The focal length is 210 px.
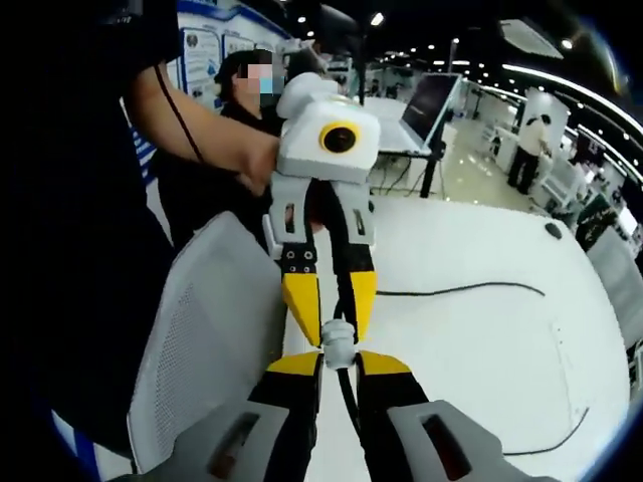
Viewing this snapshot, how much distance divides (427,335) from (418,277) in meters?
0.12

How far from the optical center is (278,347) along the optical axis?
1.038ft

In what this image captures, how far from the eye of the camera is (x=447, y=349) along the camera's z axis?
11.04 inches

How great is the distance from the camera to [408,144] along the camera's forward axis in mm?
513

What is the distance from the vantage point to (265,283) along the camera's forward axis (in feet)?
1.18

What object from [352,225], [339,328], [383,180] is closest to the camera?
[339,328]

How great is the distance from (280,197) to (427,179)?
679 mm

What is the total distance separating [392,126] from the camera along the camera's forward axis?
0.67 meters

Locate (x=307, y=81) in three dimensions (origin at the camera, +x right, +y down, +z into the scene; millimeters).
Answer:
(-17, -127, 123)

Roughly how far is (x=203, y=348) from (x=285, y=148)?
0.27 m

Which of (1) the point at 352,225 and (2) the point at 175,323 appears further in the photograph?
(2) the point at 175,323

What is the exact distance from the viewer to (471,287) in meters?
0.36

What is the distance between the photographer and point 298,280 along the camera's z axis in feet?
0.42

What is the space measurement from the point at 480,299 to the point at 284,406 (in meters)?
0.43

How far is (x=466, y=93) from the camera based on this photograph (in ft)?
11.54

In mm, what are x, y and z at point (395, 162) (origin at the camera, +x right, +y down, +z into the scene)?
(785, -1068, 2358)

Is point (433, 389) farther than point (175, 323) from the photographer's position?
Yes
